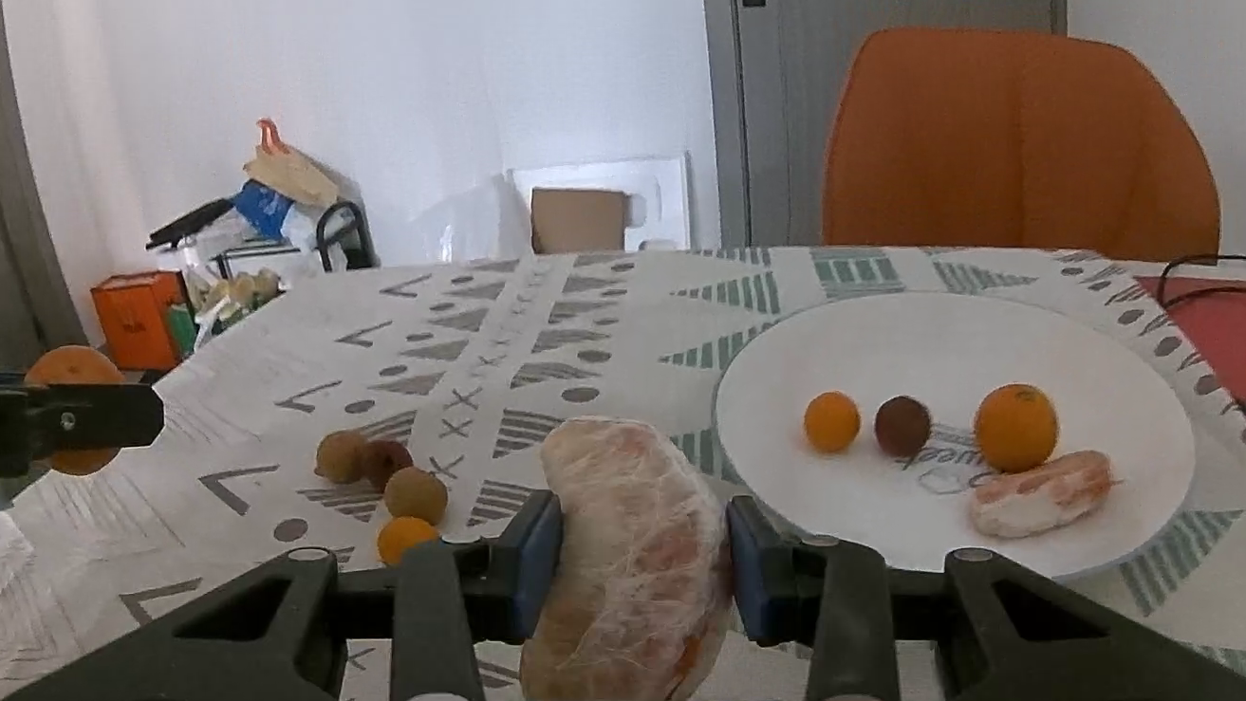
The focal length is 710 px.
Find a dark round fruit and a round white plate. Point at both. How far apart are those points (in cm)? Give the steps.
Dark round fruit: pixel (902, 424), depth: about 29.2 cm
Round white plate: pixel (945, 351), depth: about 34.2 cm
Gap across the image: about 5.2 cm
Depth gap = 34.2 - 29.2 = 5.0 cm
Distance = sqrt(gap across the image^2 + depth gap^2) = sqrt(5.2^2 + 5.0^2) = 7.2 cm
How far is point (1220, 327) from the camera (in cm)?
37.5
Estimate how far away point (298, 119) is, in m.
1.840
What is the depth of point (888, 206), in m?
0.694
